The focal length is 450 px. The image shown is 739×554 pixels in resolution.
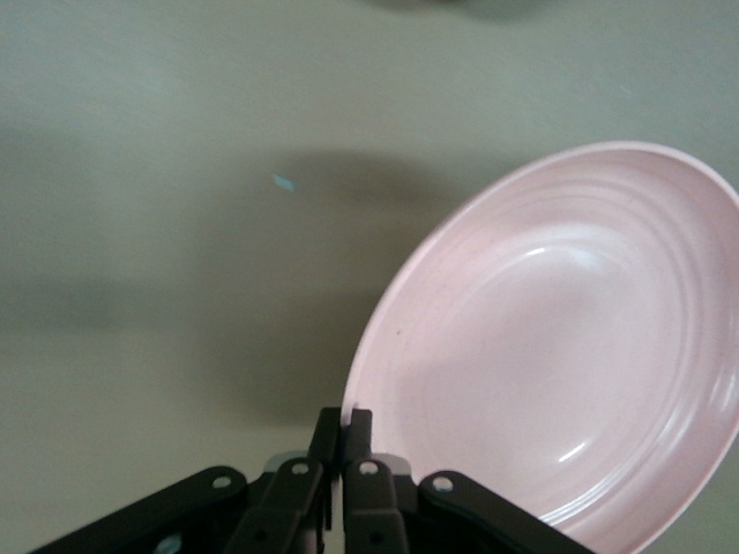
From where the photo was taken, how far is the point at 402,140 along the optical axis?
0.949 feet

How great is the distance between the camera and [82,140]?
261 millimetres

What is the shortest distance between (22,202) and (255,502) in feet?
0.855

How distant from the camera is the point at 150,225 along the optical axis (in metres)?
0.283

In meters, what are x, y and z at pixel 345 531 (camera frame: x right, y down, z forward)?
(-0.005, 0.049, 0.088)

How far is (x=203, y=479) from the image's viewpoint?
110 mm

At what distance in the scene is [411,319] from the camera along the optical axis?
0.170 meters

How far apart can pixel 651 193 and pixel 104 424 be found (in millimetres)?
366

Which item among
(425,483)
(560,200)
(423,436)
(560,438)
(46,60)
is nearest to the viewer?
(425,483)

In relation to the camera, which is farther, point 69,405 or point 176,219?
point 69,405

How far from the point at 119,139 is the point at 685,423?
0.345 m

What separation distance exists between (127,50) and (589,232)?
0.855ft

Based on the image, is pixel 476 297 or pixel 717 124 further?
pixel 717 124

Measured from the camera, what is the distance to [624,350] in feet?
0.684

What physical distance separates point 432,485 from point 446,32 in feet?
0.856

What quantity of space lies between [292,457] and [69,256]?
240 mm

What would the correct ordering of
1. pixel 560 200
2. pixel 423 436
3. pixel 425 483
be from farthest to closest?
pixel 423 436
pixel 560 200
pixel 425 483

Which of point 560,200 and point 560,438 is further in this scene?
point 560,438

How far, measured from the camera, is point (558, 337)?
199 millimetres

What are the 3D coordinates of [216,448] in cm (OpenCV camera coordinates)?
(-12.1, 12.9, 34.5)

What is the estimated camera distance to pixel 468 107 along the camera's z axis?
289mm

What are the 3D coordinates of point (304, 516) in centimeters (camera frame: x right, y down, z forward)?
(-1.5, 5.0, 9.5)

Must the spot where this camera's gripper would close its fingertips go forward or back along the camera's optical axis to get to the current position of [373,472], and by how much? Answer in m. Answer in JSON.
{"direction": "back", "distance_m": 0.047}

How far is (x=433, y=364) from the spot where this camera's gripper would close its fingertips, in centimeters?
4.9

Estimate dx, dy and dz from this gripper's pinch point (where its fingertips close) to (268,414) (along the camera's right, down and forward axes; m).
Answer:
(-0.070, 0.040, 0.178)

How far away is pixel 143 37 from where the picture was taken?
0.249m

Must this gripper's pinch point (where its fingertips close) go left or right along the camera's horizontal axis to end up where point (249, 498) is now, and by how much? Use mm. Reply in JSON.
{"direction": "left", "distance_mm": 21}
